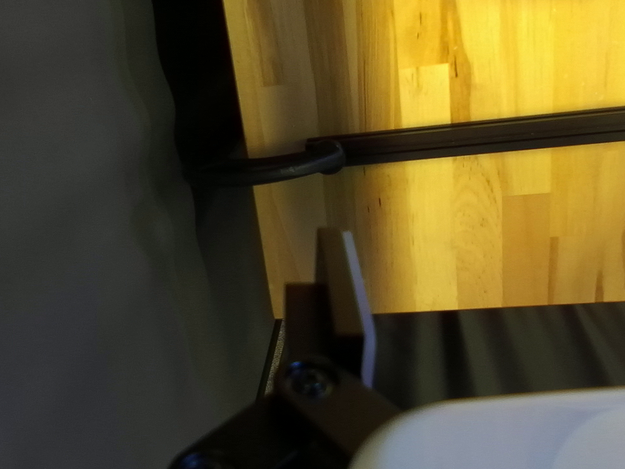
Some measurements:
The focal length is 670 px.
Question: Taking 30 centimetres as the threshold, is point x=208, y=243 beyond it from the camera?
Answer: yes

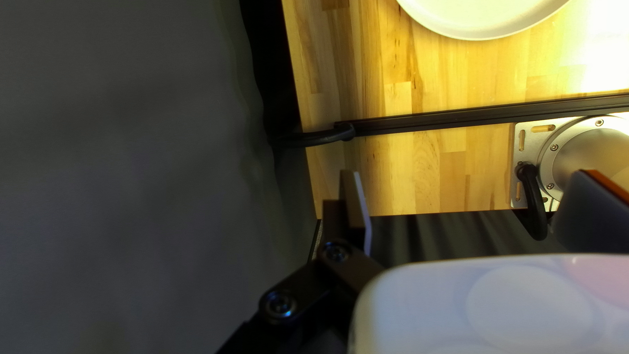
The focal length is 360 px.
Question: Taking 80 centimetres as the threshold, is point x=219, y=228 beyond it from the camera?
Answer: no

